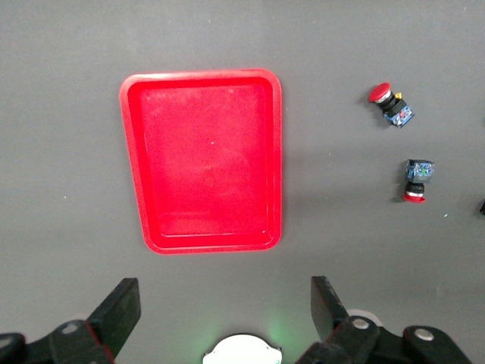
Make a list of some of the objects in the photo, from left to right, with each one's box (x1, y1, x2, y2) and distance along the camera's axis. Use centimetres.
red plastic tray: [120, 69, 282, 254]; 53.4 cm
small toy figure: [369, 83, 415, 127]; 48.9 cm
small toy figure: [403, 159, 434, 203]; 53.0 cm

